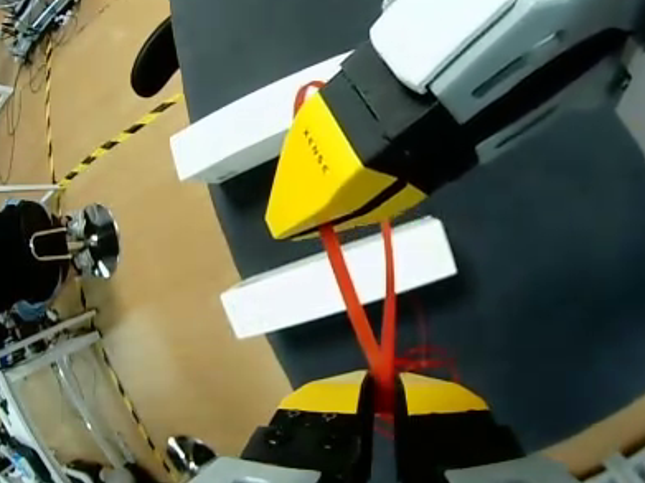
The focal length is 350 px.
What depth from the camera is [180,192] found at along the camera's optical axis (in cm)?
140.7

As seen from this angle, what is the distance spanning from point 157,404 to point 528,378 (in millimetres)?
1819

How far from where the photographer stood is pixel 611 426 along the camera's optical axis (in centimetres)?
110.7

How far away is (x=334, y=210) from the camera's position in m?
0.094

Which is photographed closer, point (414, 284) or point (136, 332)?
point (414, 284)

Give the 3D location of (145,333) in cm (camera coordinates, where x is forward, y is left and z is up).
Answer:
(155.1, 89.7, -45.7)

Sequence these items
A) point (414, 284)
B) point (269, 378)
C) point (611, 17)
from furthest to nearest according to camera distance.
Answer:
point (269, 378)
point (414, 284)
point (611, 17)

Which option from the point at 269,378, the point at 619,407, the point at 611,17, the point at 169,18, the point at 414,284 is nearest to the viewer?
the point at 611,17

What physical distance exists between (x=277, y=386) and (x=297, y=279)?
3.910ft

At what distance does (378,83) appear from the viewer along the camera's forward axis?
0.071m

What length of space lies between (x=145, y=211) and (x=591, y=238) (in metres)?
1.613

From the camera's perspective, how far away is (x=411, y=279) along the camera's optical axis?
37.4 cm

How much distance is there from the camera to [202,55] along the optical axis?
1.680 ft

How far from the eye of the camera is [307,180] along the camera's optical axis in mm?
92

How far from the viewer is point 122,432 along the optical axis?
1734mm

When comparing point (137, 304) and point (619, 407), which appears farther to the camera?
point (137, 304)

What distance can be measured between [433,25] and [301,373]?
54.4cm

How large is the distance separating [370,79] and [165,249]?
1562 millimetres

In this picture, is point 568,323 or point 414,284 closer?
point 414,284

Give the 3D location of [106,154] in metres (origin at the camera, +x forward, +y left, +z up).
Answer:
(1.488, 1.116, 0.411)

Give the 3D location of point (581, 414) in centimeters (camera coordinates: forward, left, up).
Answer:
(44.7, -44.7, -32.9)

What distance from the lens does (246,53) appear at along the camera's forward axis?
49.6 centimetres

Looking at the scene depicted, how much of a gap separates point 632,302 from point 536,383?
8.63 inches
